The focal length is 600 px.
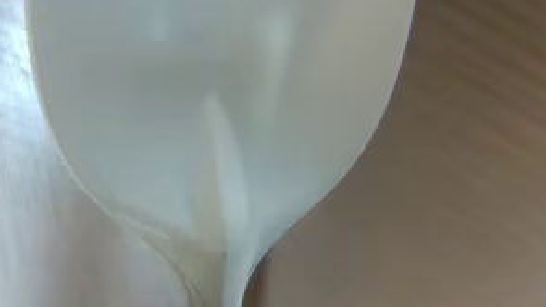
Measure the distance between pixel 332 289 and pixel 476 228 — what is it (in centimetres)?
3.7

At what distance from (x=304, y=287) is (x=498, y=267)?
47 mm

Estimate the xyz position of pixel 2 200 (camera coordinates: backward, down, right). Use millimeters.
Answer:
(-126, 10, -59)

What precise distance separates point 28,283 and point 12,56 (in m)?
0.063

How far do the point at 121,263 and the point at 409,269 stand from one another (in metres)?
0.069

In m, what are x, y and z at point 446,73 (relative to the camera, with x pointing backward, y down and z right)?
(-0.117, -0.015, 0.032)

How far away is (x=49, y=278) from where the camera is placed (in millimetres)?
142

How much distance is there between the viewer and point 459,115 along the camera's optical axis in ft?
0.406

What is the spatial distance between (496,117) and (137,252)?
8.3cm

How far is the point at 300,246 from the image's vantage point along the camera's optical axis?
5.59 inches

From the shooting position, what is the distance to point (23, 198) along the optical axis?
0.126 m

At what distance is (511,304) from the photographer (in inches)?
6.35

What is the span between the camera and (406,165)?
13.0 centimetres

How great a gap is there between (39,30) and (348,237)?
0.272 feet

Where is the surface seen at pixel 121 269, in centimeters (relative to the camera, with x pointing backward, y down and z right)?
(-14.2, 2.8, -3.7)

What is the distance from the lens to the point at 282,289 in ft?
0.494

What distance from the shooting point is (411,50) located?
0.114 meters

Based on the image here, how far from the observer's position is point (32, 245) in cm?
13.5
